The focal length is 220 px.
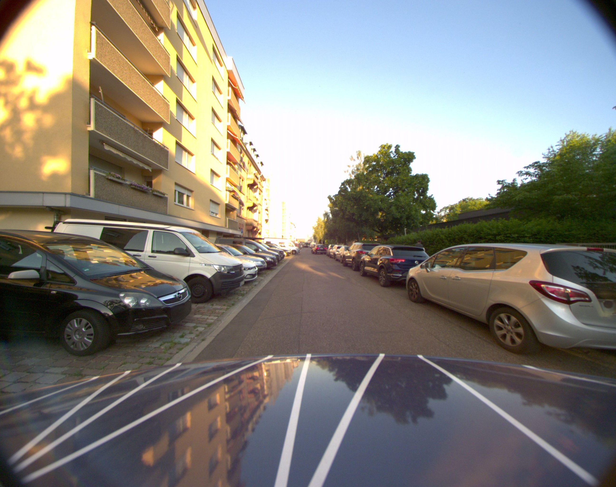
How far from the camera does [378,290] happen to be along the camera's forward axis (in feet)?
25.7

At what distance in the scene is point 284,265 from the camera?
17.0 m

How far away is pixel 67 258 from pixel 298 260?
1804 cm

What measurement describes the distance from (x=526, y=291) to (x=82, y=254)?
22.7 ft

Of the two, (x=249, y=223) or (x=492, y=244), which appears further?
(x=249, y=223)

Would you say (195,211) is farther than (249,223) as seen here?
No

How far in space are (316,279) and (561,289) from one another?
8.13 meters

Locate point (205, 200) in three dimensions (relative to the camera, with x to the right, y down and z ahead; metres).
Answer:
(-8.75, -3.84, 18.19)

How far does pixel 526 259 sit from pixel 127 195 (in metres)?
13.5

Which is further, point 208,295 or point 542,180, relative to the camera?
point 542,180

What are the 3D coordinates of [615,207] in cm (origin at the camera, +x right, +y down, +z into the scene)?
(1385, -173, 978)

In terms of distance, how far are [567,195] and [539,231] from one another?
3635 millimetres

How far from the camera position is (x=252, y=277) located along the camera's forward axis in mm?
8286

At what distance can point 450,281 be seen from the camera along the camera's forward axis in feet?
14.2

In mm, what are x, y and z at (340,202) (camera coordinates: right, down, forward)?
(3475, -4860, 24347)

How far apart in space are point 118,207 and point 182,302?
8.07 m

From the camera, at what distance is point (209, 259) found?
5.92m

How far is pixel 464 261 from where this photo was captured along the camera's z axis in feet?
13.6

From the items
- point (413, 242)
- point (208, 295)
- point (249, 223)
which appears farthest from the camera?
point (249, 223)

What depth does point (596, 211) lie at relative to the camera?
30.3 ft

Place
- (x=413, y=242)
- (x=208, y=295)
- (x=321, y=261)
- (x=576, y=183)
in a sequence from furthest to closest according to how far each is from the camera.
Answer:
(x=321, y=261), (x=413, y=242), (x=576, y=183), (x=208, y=295)

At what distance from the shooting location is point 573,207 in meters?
9.04

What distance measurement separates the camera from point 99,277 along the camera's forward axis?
3.56 meters
